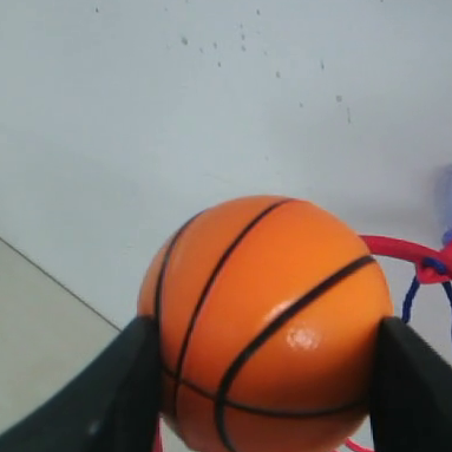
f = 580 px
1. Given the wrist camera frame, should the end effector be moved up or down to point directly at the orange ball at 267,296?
Up.
